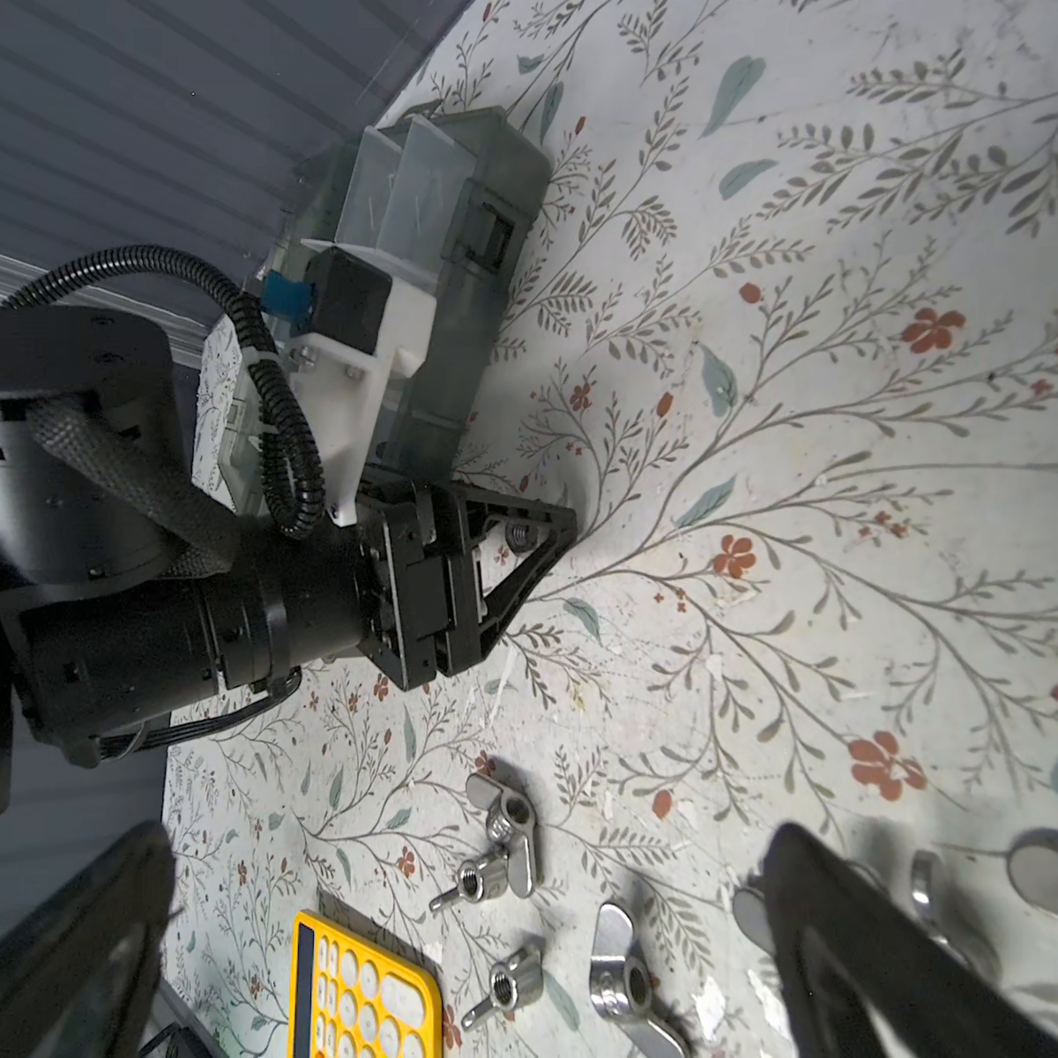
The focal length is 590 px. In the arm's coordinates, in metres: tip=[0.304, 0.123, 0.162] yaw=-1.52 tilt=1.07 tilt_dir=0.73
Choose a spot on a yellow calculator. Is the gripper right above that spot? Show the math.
Yellow calculator: at (368, 1004)
Going straight down, the gripper lands at: (819, 773)
Gap right in the image ≈ -0.251 m
Gap up in the image ≈ -0.129 m
Image right, in the arm's axes = (cos(yaw), sin(yaw)) = (cos(-1.52), sin(-1.52)) = (0.051, -0.999)
Image up, in the arm's axes = (-sin(yaw), cos(yaw)) = (0.999, 0.051)
Move = gap right × image right + gap up × image up = -0.251 × (0.051, -0.999) + (-0.129) × (0.999, 0.051) = (-0.142, 0.244) m
New position = tip + move = (0.304, 0.123) + (-0.142, 0.244) = (0.162, 0.367) m
Distance to move = √((-0.142)² + 0.244²) = 0.282 m
Lined up (within 0.02 m)? 0.282 ≥ 0.02, so no
